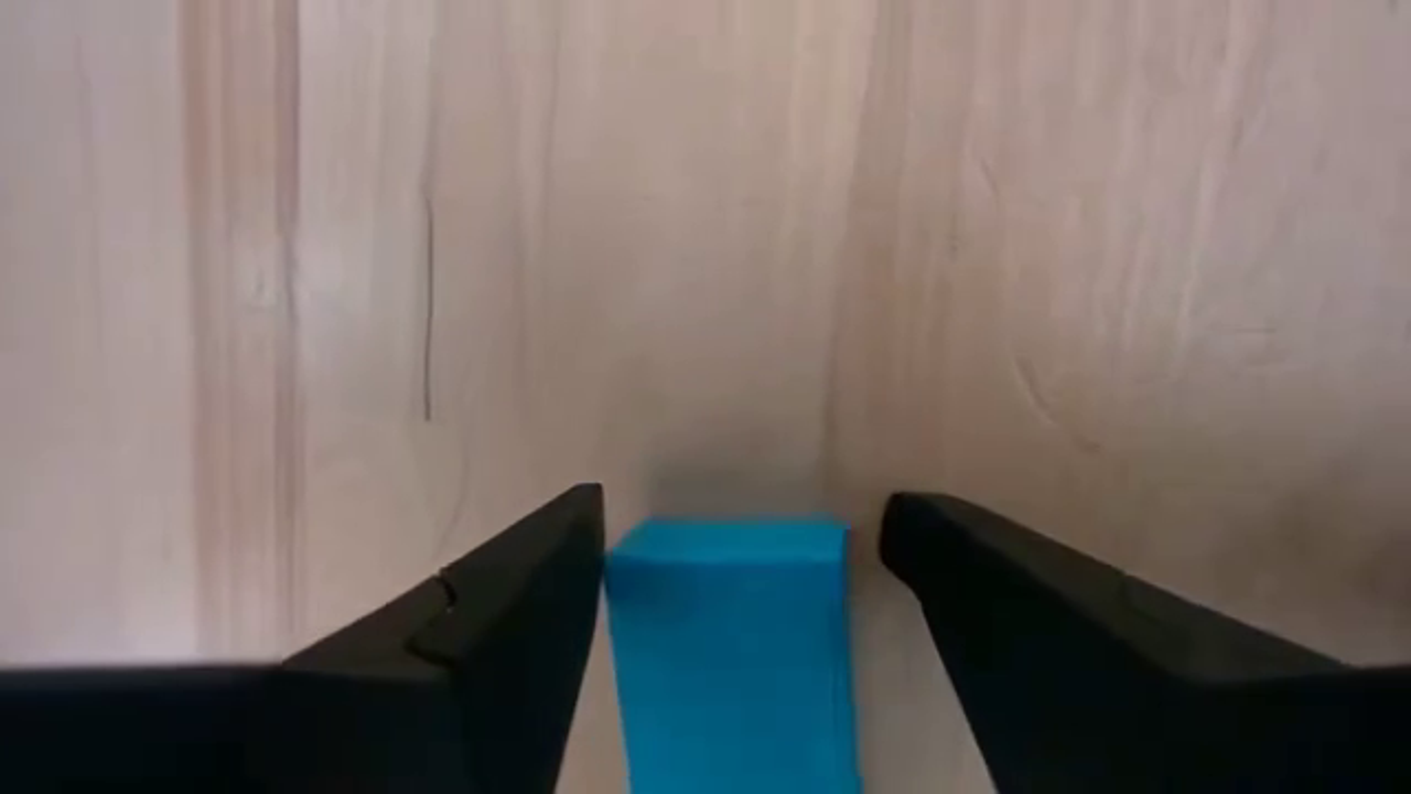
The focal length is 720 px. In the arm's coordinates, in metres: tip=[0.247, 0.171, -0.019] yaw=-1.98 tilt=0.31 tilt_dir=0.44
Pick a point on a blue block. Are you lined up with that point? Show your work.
Blue block: pixel (733, 649)
Going straight down, the gripper lands at: (771, 513)
Offset right in the image ≈ -0.001 m
Offset up in the image ≈ -0.010 m
Image right, in the arm's axes = (cos(yaw), sin(yaw)) = (cos(-1.98), sin(-1.98)) = (-0.398, -0.917)
Image up, in the arm's axes = (-sin(yaw), cos(yaw)) = (0.917, -0.398)
Move = offset right * image right + offset up * image up = -0.001 * (-0.398, -0.917) + (-0.010) * (0.917, -0.398) = (-0.009, 0.005) m
New position = tip + move = (0.247, 0.171) + (-0.009, 0.005) = (0.238, 0.176) m
Length of the move = sqrt((-0.009)^2 + 0.005^2) = 0.010 m
Lined up (within 0.02 m)? 0.010 < 0.02, so yes
